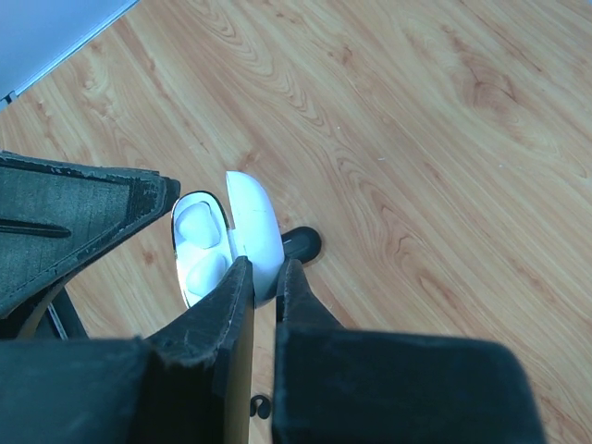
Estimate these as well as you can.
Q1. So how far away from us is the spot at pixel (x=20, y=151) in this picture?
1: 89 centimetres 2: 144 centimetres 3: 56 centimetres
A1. 3

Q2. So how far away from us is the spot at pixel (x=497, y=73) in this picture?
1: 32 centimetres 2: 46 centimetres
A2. 2

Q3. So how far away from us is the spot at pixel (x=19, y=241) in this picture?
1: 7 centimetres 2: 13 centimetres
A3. 2

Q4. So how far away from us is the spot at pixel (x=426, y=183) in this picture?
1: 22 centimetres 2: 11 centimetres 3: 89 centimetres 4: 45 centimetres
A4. 4

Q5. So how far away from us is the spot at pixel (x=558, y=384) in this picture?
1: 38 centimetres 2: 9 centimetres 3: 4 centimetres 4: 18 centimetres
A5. 1

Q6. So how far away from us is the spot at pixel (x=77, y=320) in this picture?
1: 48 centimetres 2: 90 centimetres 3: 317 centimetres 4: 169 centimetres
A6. 1

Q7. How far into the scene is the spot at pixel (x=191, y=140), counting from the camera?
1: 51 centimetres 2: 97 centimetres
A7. 1

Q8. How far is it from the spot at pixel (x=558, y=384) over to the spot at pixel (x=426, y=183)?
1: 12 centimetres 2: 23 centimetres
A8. 2

